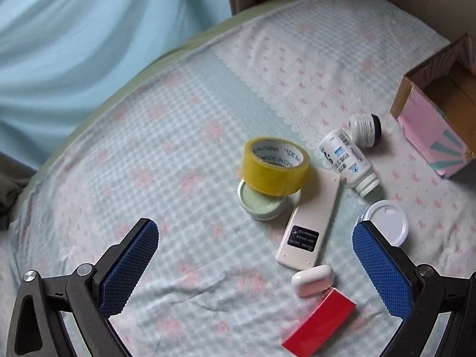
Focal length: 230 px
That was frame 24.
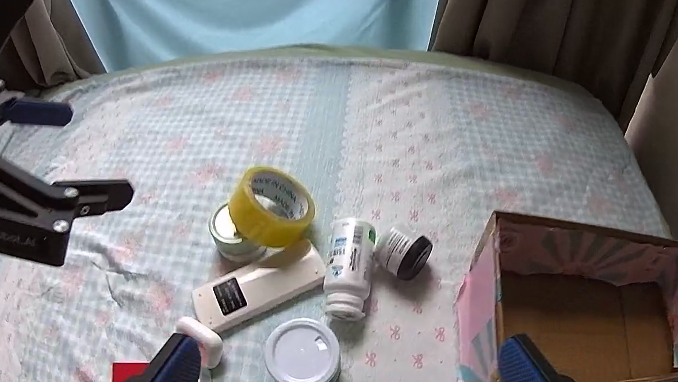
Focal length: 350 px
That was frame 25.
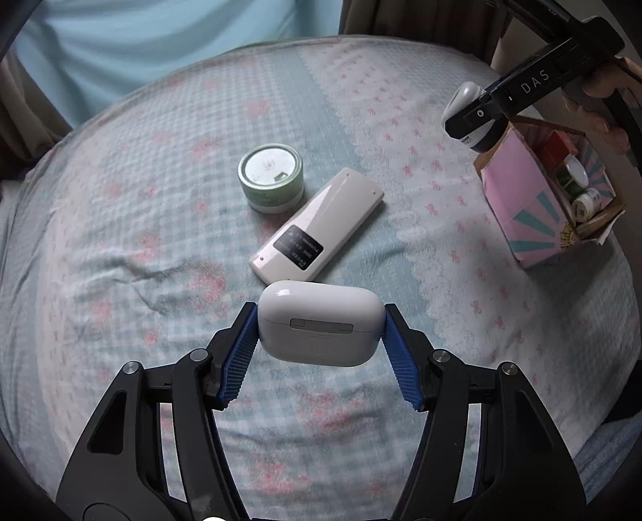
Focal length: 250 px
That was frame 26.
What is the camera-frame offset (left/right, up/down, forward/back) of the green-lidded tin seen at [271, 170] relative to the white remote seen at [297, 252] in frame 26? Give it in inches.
Left by 1.2 inches / up by 3.2 inches / forward by 0.6 inches
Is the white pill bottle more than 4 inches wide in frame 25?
Nope
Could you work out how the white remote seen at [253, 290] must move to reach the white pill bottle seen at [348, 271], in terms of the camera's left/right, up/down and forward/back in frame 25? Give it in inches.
Right by 4.1 inches / up by 0.9 inches / back by 0.7 inches
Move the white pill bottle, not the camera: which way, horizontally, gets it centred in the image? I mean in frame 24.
Left
